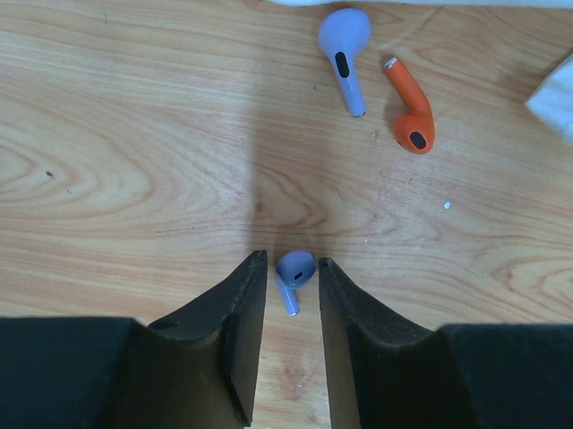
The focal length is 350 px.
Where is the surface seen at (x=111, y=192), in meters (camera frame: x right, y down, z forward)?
(-0.074, -0.010, 0.143)

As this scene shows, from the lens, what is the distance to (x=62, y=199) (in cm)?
14.6

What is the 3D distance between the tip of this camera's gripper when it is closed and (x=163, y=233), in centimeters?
5.6

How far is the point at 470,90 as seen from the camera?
120mm

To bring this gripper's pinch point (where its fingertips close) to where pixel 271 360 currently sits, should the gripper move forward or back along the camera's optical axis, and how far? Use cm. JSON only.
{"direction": "forward", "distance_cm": 2.8}

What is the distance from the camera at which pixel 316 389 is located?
184 millimetres

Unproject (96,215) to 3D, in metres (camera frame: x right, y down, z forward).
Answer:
(-0.084, -0.001, 0.148)

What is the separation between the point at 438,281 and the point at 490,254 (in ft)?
0.078

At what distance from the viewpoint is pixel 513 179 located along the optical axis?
132 millimetres

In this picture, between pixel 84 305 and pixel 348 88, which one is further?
pixel 84 305

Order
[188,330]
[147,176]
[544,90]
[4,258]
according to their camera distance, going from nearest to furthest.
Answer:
1. [188,330]
2. [544,90]
3. [147,176]
4. [4,258]

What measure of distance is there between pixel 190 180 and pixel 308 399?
13.4 centimetres

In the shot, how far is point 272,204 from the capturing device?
0.142 meters

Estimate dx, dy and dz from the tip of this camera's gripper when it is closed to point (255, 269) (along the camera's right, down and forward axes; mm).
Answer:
(-12, -1, -30)

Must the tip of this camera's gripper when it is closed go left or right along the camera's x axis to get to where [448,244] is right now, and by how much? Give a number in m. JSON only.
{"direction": "right", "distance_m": 0.066}

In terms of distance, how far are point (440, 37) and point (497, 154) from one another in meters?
0.047

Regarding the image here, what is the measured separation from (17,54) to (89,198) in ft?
0.184

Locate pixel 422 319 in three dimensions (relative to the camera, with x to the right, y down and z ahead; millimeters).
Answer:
(60, 47, 162)

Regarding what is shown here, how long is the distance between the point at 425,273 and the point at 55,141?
16.1 centimetres

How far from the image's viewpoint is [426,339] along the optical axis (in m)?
0.036

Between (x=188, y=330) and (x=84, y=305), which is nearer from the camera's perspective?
(x=188, y=330)

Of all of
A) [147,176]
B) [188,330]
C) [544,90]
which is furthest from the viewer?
[147,176]

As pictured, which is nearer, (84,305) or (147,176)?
(147,176)

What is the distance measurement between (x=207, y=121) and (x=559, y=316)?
6.89 inches

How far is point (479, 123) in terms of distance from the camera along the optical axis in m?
0.124

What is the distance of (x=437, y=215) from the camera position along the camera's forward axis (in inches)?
5.50

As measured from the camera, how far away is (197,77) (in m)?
0.123
